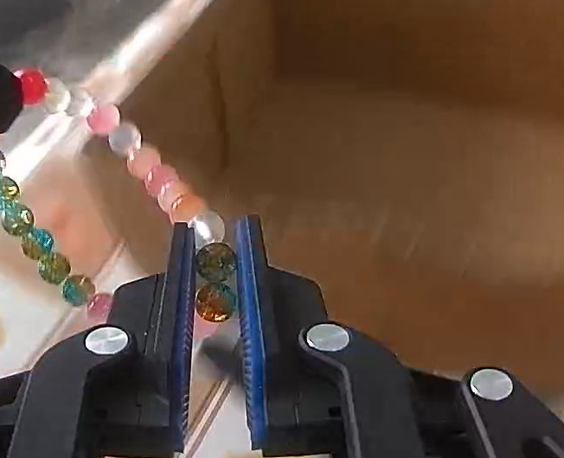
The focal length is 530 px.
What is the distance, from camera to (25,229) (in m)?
0.129

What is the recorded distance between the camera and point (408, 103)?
384 mm

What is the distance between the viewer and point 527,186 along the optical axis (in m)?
0.328

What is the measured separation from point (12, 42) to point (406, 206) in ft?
4.867

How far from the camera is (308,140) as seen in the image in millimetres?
367

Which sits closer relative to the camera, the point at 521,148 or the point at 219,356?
the point at 219,356

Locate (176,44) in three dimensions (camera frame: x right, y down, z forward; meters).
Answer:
(-0.054, -0.095, 0.261)

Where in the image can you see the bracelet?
(131, 143)

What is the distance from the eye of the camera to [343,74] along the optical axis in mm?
409

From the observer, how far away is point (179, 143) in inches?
11.50

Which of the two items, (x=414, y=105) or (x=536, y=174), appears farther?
(x=414, y=105)

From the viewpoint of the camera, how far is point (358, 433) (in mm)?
64

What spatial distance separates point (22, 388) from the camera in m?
0.069

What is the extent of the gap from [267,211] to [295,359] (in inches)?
10.02

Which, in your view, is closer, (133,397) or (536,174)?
(133,397)

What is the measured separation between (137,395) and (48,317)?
0.817 feet

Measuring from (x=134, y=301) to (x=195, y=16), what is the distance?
0.226 meters

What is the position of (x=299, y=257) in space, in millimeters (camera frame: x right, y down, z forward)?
(10, 17, 311)
